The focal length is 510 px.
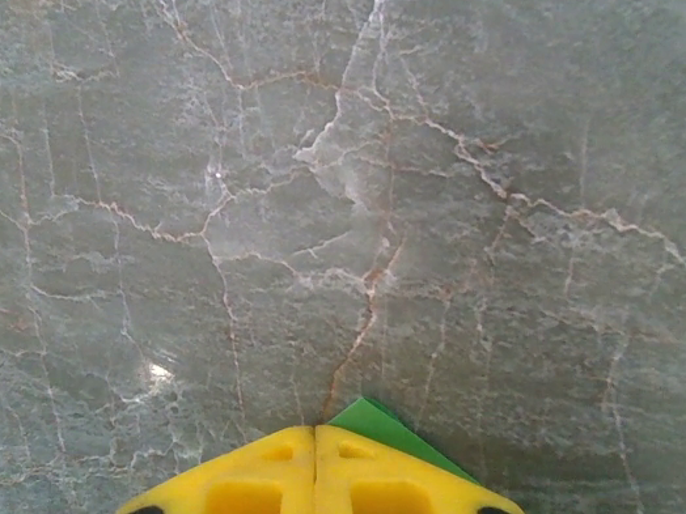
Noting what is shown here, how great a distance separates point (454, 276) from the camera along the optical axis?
0.083 meters

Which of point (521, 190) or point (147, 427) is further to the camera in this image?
point (147, 427)

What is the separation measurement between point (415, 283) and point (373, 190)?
0.017 meters

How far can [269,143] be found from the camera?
3.43 inches

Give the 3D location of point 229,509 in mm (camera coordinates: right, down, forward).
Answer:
(-16, 36, 73)

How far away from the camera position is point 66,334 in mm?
103

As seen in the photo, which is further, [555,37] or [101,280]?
[101,280]

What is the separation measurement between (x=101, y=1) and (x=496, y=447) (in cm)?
10.5

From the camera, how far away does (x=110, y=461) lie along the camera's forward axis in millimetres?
105

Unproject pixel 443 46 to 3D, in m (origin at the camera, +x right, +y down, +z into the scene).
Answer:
(0.015, -0.032, 0.079)

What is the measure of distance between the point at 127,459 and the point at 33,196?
0.188 feet

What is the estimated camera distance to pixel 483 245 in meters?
0.081

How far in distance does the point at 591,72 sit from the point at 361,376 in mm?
59

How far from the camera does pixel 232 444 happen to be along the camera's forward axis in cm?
9.7

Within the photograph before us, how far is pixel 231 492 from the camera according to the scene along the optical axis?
71 millimetres

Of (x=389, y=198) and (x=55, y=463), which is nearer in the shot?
(x=389, y=198)

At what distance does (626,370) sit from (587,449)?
0.014 m

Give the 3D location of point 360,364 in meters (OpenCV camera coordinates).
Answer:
(0.003, 0.019, 0.089)

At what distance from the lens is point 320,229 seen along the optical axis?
0.286 ft

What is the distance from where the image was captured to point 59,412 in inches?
4.18
